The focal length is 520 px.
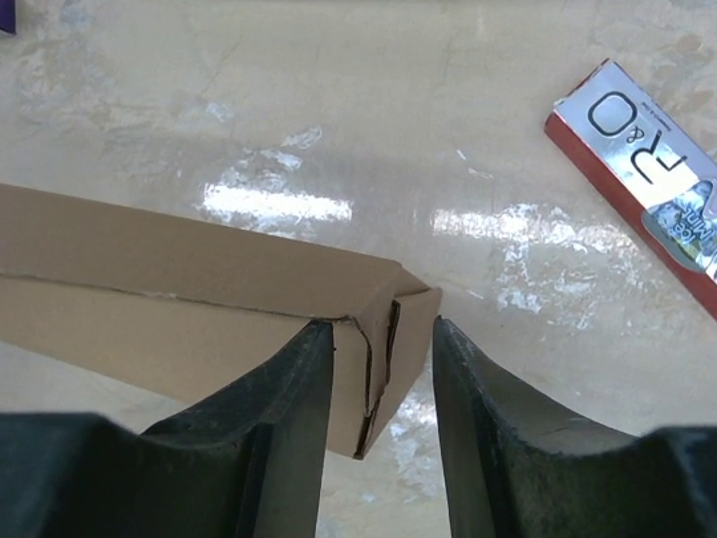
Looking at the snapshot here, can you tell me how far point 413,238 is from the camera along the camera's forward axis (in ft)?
1.223

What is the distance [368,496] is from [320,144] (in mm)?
260

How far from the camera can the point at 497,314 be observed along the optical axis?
0.358 m

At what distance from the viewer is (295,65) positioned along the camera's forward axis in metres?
0.397

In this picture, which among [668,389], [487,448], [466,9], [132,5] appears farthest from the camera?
[132,5]

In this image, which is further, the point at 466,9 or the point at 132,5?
the point at 132,5

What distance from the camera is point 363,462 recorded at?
1.241ft

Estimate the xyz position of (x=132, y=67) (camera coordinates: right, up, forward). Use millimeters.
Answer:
(-184, 164, 430)

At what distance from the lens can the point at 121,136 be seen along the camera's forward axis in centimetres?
43.0

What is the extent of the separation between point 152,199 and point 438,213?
228 millimetres

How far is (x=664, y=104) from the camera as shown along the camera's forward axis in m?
0.335

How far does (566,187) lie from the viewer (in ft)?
1.145

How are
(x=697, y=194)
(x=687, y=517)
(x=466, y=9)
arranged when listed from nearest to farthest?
(x=687, y=517), (x=697, y=194), (x=466, y=9)

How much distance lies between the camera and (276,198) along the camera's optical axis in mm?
398

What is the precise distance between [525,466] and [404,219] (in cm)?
32.9

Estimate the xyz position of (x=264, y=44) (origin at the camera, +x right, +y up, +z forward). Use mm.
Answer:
(-72, 172, 403)

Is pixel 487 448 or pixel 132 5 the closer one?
pixel 487 448

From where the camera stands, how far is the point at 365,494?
0.377m

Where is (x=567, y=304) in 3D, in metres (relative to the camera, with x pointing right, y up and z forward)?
(0.142, -0.024, 0.347)

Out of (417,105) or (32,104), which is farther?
(32,104)

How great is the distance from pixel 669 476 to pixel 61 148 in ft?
1.652

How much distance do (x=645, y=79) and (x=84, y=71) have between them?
43.4 centimetres

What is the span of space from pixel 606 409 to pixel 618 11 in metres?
0.270
